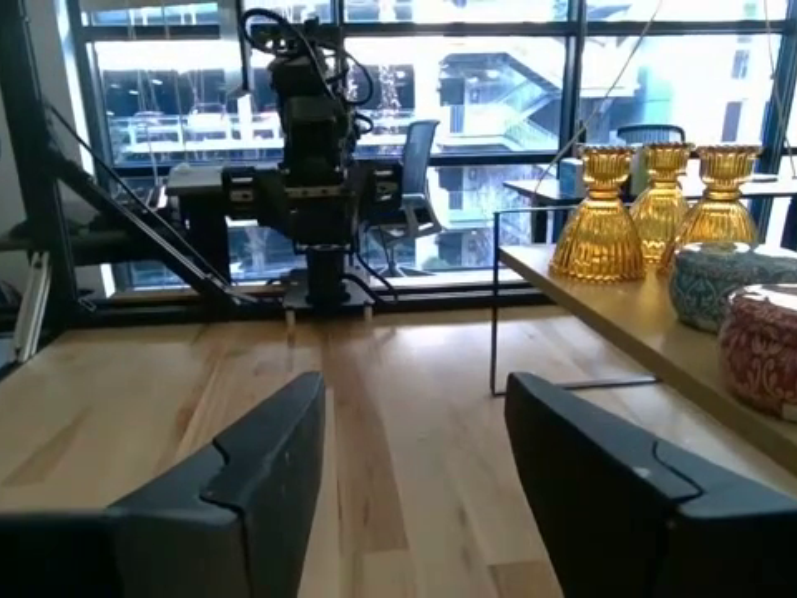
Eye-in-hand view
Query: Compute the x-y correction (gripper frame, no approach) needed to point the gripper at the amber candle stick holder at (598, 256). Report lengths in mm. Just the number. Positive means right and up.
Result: [154, -52]
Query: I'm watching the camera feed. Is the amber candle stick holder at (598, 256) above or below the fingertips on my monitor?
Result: above
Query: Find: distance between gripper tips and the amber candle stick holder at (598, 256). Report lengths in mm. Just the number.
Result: 329
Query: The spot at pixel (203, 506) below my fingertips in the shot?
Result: yes
